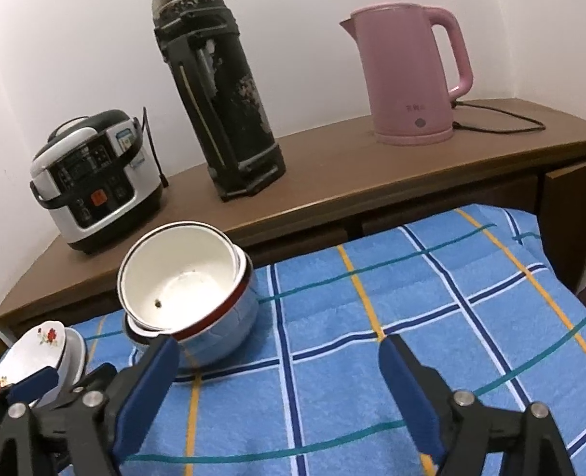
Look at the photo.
Between the surface at (x=122, y=172) and the surface at (x=44, y=339), what's the distance? No need to be exact. Reply in plain English.

The straight-line distance between the surface at (x=122, y=172) and the surface at (x=44, y=339) is 27 centimetres.

Between the surface at (x=370, y=436) and the surface at (x=264, y=414), what's the distance? No need to be exact. Reply in plain English.

The straight-line distance between the surface at (x=370, y=436) and the surface at (x=264, y=414) is 8 centimetres.

Between the surface at (x=229, y=346) and the surface at (x=303, y=390), what's the distance? No need to be exact. Reply in plain English.

The straight-line distance between the surface at (x=229, y=346) and the surface at (x=303, y=390) is 7 centimetres.

Tell me the distance from the viewpoint to the surface at (x=264, y=414). No need to be exact. Reply in plain English.

The scene depth at the surface at (x=264, y=414) is 19 centimetres.

Which is nearer to us in this shot, the surface at (x=229, y=346) or the surface at (x=370, y=436)? Reply in plain English.

In the comparison between the surface at (x=229, y=346) and the surface at (x=370, y=436), the closer to the camera is the surface at (x=370, y=436).

